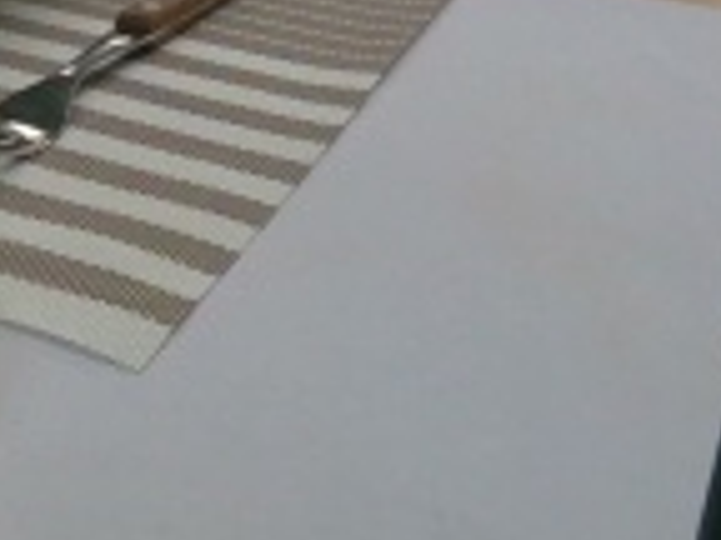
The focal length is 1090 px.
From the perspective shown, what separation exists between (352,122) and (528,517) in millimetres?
146

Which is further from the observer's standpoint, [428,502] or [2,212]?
[2,212]

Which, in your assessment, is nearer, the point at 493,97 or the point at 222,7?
the point at 493,97

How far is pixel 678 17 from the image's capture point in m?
0.398

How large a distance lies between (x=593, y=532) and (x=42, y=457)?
0.314 feet

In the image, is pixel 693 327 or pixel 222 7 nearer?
pixel 693 327

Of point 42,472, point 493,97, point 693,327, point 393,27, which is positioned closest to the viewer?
point 42,472

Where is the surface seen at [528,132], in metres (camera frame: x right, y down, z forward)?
(0.043, -0.036, 0.319)

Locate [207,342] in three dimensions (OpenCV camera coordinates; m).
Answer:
(-0.031, 0.015, 0.223)

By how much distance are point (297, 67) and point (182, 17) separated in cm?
4.1

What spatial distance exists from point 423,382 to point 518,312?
0.034m

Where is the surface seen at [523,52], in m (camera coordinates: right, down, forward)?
(0.047, -0.066, 0.364)

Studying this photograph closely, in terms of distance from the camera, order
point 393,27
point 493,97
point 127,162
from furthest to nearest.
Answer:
point 393,27 > point 493,97 > point 127,162

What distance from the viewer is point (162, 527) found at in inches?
7.09

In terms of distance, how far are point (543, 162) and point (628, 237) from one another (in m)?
0.037

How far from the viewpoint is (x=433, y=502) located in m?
0.195

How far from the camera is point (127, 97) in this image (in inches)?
12.11

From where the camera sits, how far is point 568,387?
227mm

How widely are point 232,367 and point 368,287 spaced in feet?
0.139

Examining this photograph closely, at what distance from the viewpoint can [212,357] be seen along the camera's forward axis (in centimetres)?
21.9

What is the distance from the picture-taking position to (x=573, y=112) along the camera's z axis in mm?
331

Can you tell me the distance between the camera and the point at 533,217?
28.1 cm

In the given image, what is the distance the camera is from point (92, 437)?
0.195 metres
